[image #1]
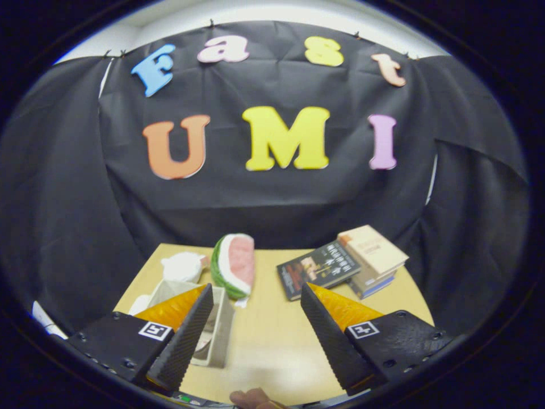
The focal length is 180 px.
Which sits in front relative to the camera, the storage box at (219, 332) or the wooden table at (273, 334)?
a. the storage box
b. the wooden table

a.

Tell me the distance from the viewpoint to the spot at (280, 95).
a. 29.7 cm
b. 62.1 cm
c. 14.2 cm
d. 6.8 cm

b.

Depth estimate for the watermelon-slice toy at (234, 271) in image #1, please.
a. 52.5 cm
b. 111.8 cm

a.

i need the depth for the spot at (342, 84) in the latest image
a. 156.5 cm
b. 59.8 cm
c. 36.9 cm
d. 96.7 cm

b.

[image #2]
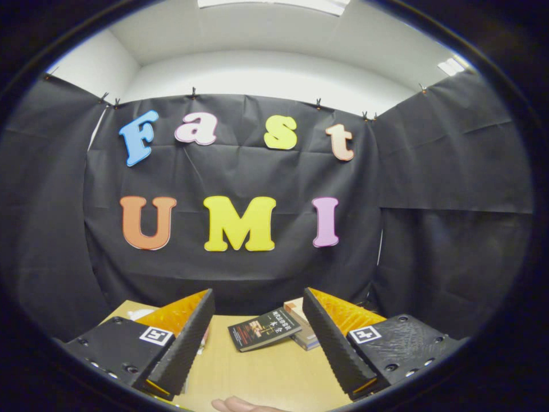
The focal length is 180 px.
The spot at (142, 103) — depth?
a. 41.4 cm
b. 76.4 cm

b.

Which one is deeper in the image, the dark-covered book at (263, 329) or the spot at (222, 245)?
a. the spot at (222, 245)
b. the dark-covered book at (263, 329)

a.

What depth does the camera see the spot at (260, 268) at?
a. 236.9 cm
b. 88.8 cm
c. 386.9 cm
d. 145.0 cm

b.

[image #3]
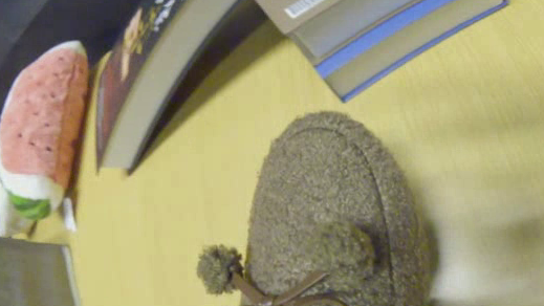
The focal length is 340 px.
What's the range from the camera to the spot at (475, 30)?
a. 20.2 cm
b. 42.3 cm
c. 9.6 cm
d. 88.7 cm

a.

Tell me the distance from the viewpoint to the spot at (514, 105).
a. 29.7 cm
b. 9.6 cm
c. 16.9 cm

c.

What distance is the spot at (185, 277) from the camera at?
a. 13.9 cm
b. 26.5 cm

b.

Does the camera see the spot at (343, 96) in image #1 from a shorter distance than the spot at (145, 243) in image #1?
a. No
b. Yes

b.

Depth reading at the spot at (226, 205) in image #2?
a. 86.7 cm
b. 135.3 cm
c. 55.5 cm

a.

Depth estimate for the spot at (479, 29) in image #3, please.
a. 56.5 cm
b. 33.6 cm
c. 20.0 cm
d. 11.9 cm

c.

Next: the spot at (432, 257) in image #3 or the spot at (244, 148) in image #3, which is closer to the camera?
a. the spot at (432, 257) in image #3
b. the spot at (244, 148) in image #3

a.

